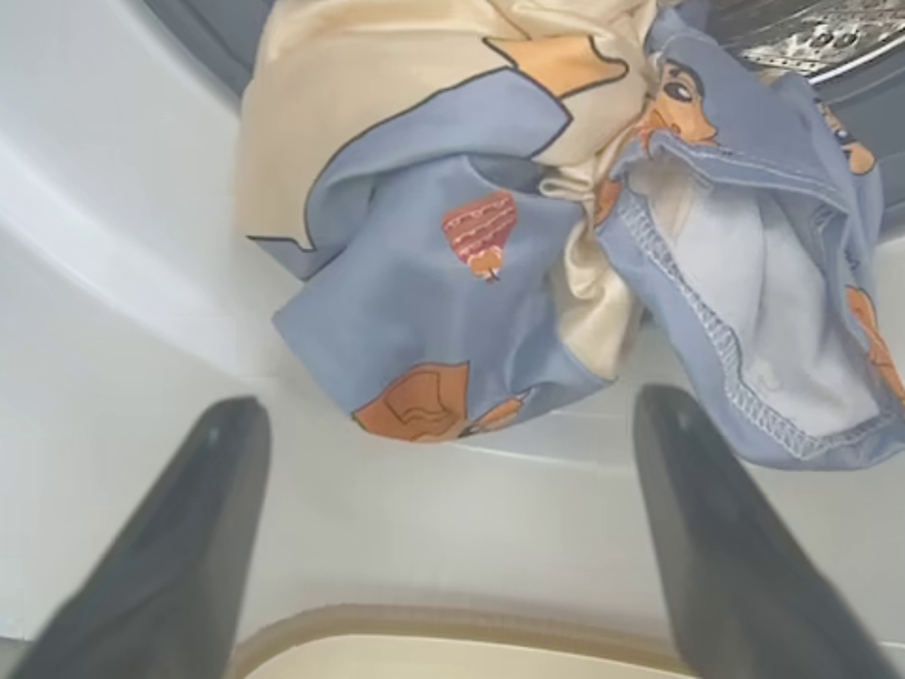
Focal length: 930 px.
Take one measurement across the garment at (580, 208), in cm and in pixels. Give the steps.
Physical size ≈ 19.0 cm
Edge pixels: (238, 224), (877, 195)
Size in the image = √((877 − 238)² + (224 − 195)²) = 640 px
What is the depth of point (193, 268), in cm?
33.0
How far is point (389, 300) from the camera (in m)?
0.241
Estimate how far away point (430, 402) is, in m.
0.249
